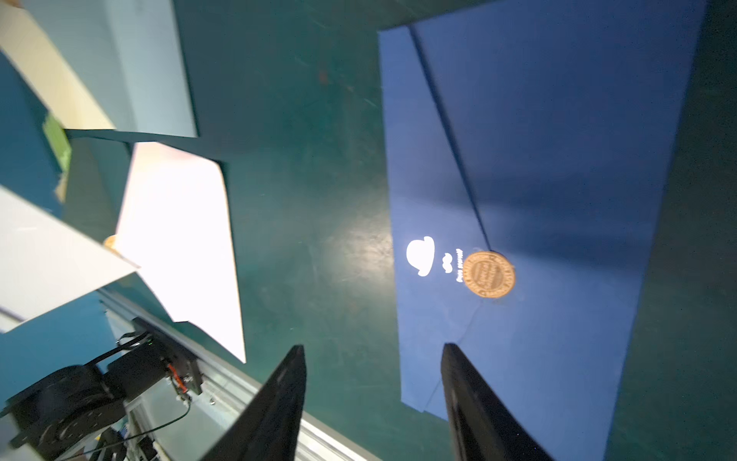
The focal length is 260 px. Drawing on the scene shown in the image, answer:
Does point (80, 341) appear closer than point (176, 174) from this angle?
No

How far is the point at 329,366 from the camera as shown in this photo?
225 mm

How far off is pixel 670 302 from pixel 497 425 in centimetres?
9.7

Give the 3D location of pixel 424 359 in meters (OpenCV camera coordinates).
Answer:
(0.037, 0.088, 0.171)

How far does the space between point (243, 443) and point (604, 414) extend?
0.533 ft

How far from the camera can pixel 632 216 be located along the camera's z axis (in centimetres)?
10.1

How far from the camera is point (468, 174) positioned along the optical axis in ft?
0.41

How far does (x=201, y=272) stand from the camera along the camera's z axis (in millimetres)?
296

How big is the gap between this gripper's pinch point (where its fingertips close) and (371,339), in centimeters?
10.1

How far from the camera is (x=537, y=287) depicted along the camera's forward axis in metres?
0.12

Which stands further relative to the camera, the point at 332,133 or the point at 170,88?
the point at 170,88

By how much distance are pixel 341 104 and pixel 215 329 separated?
1.012 feet

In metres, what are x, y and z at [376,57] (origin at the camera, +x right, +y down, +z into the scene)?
(0.004, -0.075, 0.133)

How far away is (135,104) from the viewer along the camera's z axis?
0.876ft

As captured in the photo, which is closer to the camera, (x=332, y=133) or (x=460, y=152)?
(x=460, y=152)

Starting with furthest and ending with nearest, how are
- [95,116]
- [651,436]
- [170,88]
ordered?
[95,116] > [170,88] > [651,436]

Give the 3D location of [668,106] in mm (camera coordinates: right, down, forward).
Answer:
(103, -35, 89)

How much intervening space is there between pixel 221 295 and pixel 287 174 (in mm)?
182

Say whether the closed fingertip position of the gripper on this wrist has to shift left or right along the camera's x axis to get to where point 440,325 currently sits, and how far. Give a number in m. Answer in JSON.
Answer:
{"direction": "right", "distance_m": 0.043}

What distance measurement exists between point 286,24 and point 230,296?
0.25 meters

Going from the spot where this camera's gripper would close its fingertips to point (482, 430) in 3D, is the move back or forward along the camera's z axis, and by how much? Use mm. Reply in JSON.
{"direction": "back", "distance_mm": 27}

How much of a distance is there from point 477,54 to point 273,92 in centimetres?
12.7

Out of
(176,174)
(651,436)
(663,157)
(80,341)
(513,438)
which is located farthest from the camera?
(80,341)

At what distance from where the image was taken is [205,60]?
197 mm

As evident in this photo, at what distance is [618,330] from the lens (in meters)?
0.11

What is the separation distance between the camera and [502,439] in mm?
61

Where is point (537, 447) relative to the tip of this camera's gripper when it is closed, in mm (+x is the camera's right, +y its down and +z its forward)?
(38, -1, -36)
